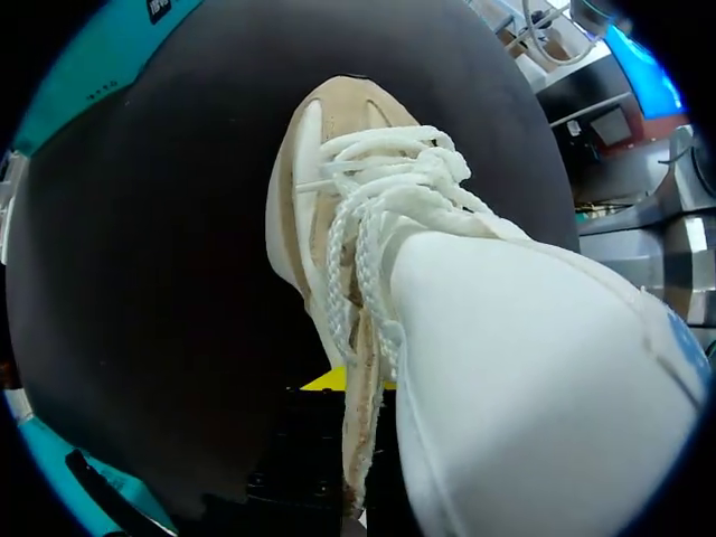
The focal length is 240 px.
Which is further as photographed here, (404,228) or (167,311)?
(167,311)

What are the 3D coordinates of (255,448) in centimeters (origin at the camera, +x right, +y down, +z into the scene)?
(-7.6, 13.1, 13.2)

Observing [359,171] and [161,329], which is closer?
[359,171]

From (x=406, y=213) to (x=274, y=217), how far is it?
0.260 feet

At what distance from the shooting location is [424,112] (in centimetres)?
18.0

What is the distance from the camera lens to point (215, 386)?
0.419ft

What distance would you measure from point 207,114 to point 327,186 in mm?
145

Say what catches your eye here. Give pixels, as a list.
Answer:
- raised tongue [537,370]

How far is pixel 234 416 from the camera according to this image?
0.13 metres

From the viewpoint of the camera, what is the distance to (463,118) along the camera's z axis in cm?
19.5

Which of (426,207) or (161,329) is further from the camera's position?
(161,329)

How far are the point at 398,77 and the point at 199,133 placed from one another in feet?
0.63

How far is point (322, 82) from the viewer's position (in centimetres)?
15.4

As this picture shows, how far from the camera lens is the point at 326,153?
3.49 inches

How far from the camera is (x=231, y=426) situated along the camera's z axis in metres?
0.13

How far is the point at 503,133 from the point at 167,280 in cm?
37.3

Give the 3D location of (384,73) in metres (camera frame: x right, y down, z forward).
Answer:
(0.029, -0.200, 0.171)

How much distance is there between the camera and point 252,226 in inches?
5.49
